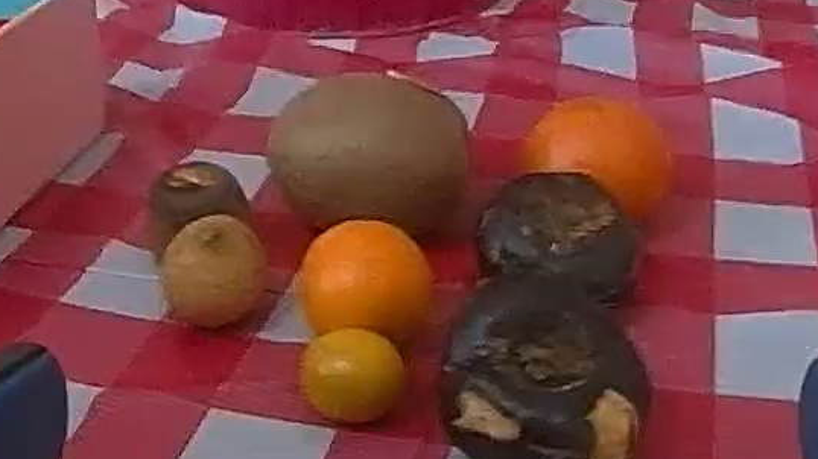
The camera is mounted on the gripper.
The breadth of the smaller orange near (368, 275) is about 0.03 m.
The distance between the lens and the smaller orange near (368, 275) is 0.25 m.
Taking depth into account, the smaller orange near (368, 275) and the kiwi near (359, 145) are 0.06 m apart.
